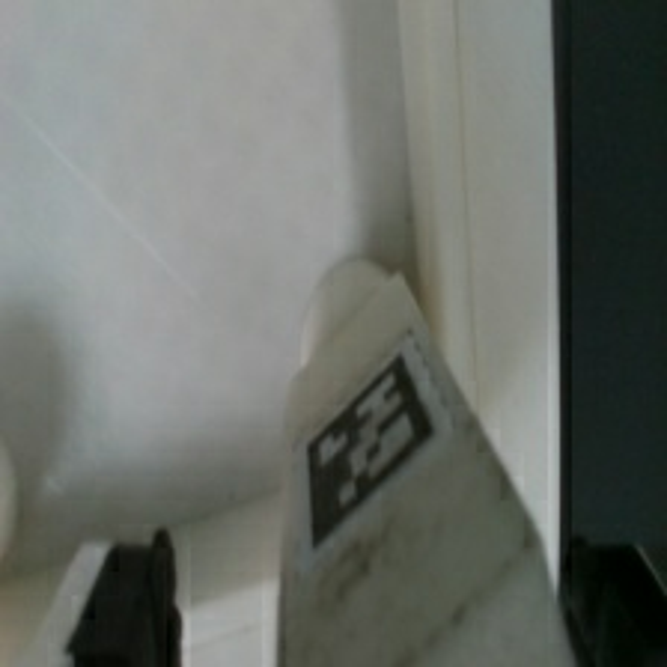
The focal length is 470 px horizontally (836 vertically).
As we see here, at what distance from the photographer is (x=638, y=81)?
132mm

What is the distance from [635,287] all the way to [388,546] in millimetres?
118

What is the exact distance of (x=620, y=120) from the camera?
5.24 inches

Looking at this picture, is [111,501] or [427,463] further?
[111,501]

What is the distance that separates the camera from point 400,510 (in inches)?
2.54

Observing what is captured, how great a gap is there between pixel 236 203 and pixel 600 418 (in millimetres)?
117

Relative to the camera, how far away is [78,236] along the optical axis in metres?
0.120

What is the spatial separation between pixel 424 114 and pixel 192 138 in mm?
58

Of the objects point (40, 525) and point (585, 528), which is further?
point (585, 528)

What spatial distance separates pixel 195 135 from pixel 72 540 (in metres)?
0.074

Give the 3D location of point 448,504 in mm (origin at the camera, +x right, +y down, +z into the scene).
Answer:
(14, 13, 60)

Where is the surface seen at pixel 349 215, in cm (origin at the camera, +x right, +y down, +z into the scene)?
(0.3, -1.7, 12.6)

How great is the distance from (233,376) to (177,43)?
1.97 inches

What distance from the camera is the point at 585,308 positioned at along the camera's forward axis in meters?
0.142

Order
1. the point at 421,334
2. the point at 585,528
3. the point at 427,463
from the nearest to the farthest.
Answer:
the point at 427,463
the point at 421,334
the point at 585,528

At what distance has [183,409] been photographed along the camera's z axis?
0.427 feet

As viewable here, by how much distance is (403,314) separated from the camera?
3.89 inches

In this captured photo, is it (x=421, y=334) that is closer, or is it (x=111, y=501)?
(x=421, y=334)

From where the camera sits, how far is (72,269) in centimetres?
12.2

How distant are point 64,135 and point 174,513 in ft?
0.207

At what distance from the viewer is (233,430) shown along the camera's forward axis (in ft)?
0.435

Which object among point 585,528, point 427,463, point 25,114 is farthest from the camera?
point 585,528

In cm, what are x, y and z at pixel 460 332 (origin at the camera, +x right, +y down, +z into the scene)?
(2.8, 0.0, 10.9)
